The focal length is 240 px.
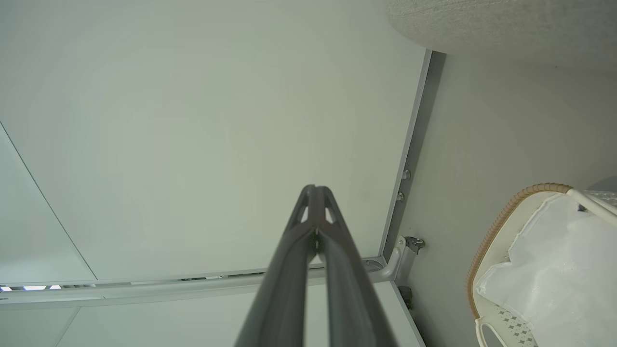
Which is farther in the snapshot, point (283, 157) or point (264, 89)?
point (283, 157)

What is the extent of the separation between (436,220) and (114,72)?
1.02 meters

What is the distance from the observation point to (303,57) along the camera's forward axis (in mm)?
633

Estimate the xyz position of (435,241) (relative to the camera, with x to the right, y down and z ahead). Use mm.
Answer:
(434, 172, 810)

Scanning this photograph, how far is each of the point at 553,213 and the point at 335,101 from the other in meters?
0.55

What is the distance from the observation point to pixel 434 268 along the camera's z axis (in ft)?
2.70

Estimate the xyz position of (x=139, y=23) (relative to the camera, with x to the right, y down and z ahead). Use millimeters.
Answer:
(-392, -386, 527)

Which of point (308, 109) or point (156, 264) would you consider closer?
point (308, 109)

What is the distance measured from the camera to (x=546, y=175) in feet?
1.45

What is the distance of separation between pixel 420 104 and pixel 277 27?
0.49 meters

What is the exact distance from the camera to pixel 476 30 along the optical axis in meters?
0.22

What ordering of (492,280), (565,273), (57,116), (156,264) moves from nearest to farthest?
(565,273) → (492,280) → (57,116) → (156,264)

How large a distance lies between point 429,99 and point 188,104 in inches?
28.98

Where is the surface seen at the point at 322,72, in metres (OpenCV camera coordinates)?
(0.038, -0.328, 0.657)

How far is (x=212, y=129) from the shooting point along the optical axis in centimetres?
69.1

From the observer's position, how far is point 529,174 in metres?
0.47

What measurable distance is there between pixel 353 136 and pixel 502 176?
409mm

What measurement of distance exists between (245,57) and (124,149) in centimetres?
43.5

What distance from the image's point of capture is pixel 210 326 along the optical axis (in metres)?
0.82

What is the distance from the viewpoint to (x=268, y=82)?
0.65 metres

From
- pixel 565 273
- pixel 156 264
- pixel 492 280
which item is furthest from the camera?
pixel 156 264

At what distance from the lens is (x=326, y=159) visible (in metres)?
0.80

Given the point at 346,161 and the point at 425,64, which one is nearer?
the point at 425,64
